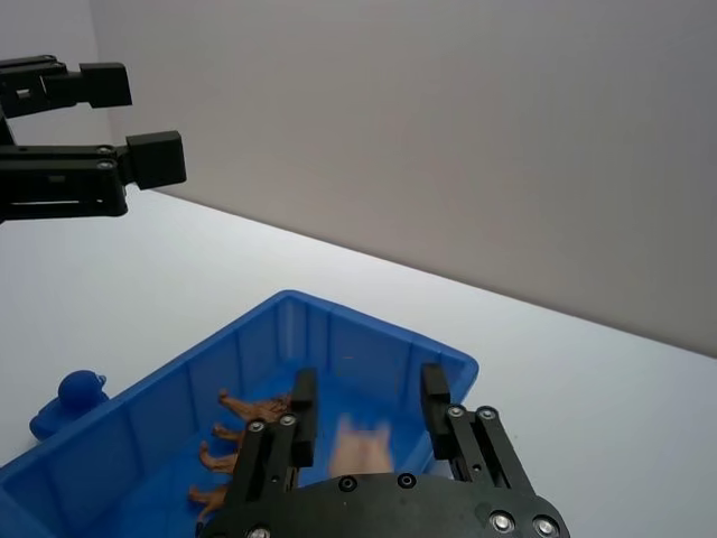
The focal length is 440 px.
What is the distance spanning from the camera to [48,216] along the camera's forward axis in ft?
0.48

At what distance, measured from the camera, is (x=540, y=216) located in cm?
48.9

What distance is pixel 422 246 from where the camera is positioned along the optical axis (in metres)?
0.58

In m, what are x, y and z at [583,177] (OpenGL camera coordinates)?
(0.233, 0.095, -0.452)

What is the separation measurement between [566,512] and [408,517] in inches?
10.05

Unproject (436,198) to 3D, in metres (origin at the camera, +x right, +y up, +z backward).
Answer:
(0.097, 0.087, -0.543)

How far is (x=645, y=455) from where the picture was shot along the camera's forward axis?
33.9 centimetres

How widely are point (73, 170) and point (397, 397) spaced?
0.29 metres

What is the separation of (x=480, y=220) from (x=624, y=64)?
0.673 ft

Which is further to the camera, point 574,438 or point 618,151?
point 618,151

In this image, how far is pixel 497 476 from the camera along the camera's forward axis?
129 mm

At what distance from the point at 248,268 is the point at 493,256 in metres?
0.31

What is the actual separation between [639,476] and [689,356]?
18.9 cm

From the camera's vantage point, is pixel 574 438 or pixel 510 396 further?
pixel 510 396

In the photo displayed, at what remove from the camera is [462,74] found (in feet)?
1.56

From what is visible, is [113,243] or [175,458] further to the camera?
[113,243]

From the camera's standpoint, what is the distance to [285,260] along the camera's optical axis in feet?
1.92

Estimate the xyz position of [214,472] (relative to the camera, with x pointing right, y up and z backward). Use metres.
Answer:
(-0.098, -0.139, -0.301)

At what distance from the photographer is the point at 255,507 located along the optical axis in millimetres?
107

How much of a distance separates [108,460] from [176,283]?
289mm

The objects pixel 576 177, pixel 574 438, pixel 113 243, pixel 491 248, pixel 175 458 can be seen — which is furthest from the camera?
pixel 113 243

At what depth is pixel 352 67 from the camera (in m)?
0.53

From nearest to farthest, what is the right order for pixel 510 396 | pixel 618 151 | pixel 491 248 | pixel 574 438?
pixel 574 438 < pixel 510 396 < pixel 618 151 < pixel 491 248
